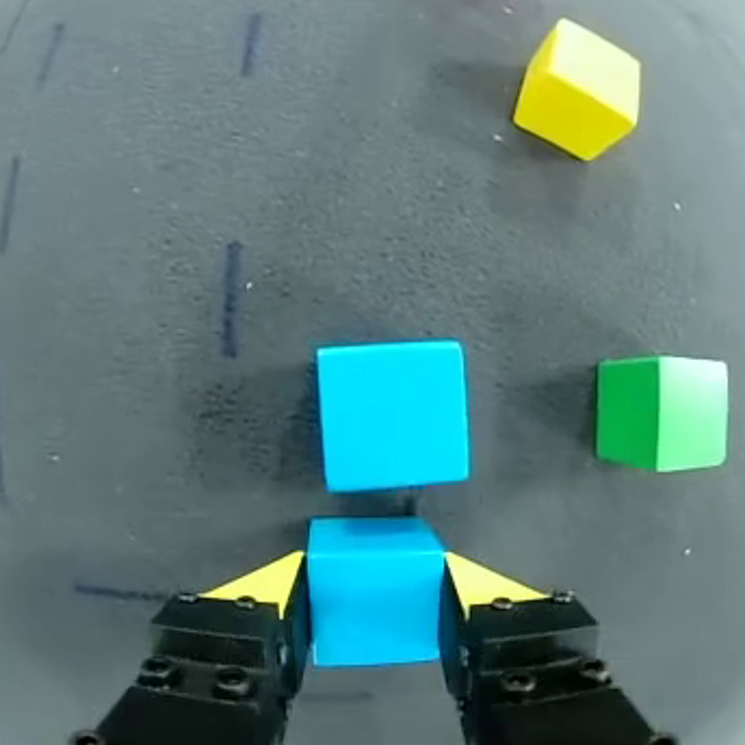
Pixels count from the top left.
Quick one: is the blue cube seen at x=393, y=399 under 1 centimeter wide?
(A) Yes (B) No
B
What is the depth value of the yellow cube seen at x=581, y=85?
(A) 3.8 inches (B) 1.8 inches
A
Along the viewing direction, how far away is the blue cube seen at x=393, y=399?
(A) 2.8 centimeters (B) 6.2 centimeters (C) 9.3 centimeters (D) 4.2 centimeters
C
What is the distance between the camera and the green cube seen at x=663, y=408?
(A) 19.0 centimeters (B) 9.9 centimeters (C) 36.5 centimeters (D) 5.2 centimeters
B
